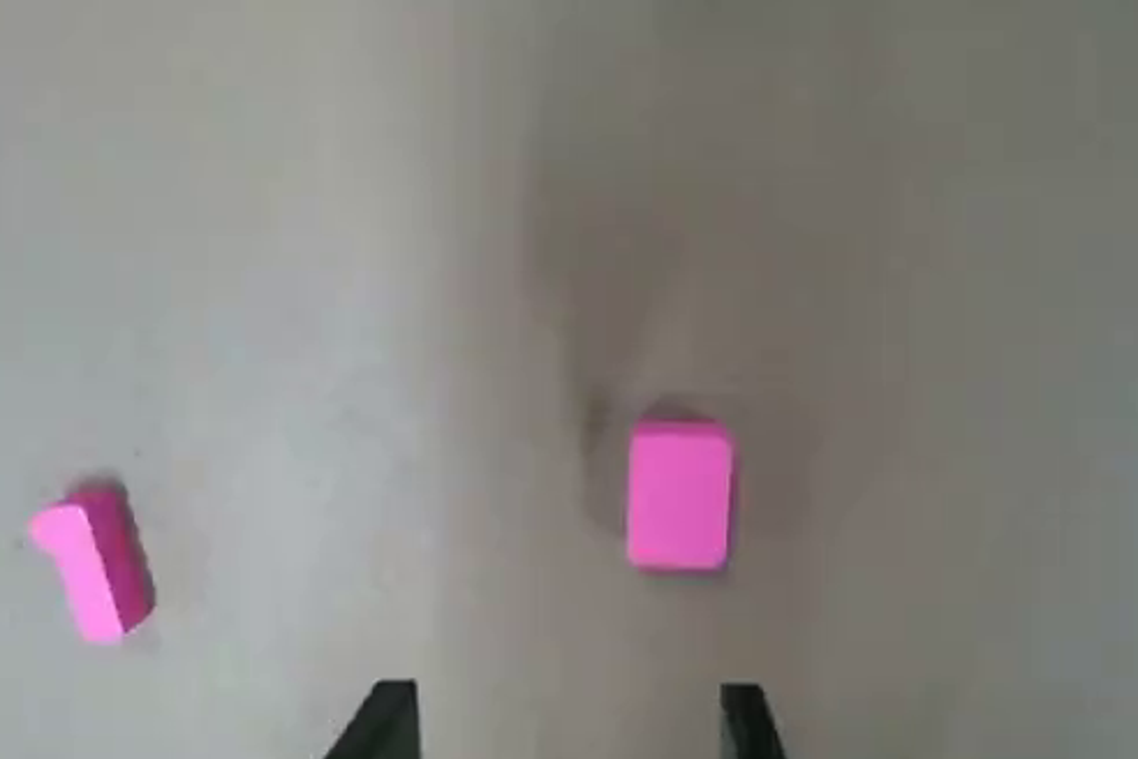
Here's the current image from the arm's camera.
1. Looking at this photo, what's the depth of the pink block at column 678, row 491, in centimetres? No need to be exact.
21
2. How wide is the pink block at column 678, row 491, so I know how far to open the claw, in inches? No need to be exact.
1
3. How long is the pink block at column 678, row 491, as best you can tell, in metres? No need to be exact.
0.04
